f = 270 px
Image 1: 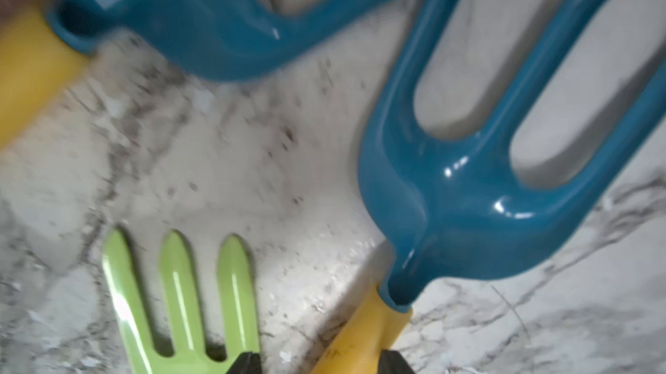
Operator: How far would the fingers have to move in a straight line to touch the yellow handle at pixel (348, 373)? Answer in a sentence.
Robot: From the fingertips, the distance to the yellow handle at pixel (348, 373) comes to 1.9 cm.
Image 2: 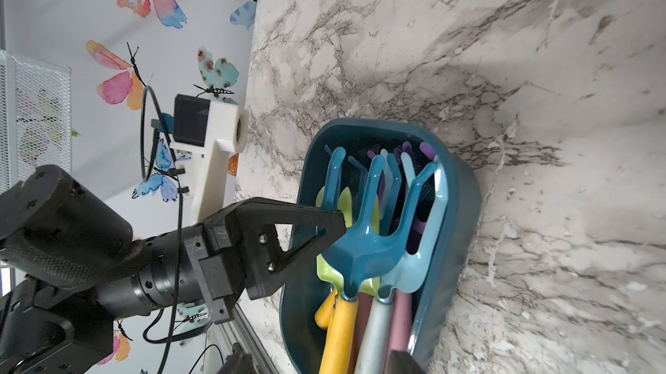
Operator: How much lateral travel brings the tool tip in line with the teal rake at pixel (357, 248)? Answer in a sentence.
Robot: The lateral move that lines the hand up with the teal rake at pixel (357, 248) is 3.4 cm right.
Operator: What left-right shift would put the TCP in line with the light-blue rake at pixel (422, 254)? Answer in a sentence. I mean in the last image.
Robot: Relative to the jaws, the side-to-side position of the light-blue rake at pixel (422, 254) is 8.1 cm right.
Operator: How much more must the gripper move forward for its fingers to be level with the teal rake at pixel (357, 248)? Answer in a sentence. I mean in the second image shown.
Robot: The fingertips would come level with the teal rake at pixel (357, 248) after a forward move of 11.0 cm.
